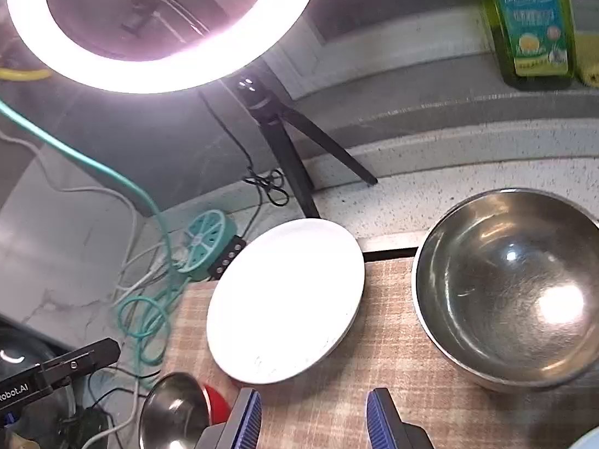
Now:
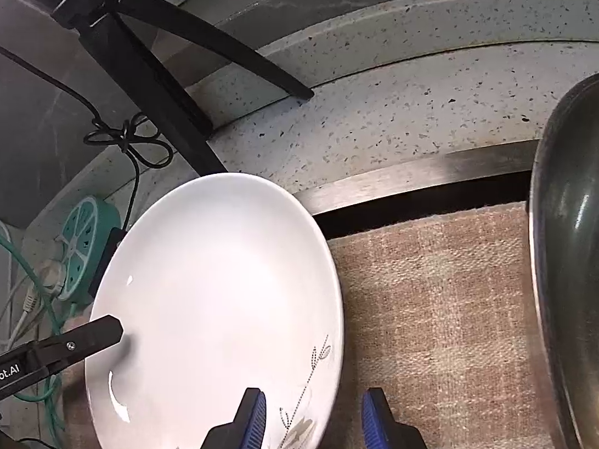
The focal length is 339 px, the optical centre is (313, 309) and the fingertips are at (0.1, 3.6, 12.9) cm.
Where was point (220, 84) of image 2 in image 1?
[324, 164]
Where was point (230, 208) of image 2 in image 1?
[315, 240]
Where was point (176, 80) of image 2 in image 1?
[298, 154]
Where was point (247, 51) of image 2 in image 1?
[342, 151]
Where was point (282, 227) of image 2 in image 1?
[343, 256]
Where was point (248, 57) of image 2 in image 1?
[342, 155]
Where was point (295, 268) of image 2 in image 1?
[344, 280]
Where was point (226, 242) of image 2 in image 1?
[306, 258]
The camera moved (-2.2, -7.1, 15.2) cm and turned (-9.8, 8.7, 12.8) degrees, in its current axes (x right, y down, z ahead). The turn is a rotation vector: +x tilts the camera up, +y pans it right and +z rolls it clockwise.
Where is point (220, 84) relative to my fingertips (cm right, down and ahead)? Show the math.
Match in image 1: (324, 164)
Lens distortion: too large to triangulate
Estimated depth ≈ 20.5 cm
Right of the camera ≈ -6.9 cm
Down from the camera ≈ -16.8 cm
From the fingertips = (right, down, depth) − fingertips = (-6.9, -16.8, 20.5) − (0.1, 3.6, 12.9) = (-7.0, -20.4, 7.6) cm
If I closed now, would that point be between the fingertips? no
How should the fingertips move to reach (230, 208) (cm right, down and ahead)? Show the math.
Match in image 1: (315, 240)
Lens distortion: too large to triangulate
Estimated depth ≈ 15.7 cm
Right of the camera ≈ -4.1 cm
Down from the camera ≈ -5.0 cm
From the fingertips = (right, down, depth) − fingertips = (-4.1, -5.0, 15.7) − (0.1, 3.6, 12.9) = (-4.2, -8.6, 2.8) cm
If I closed now, would that point be between the fingertips? no
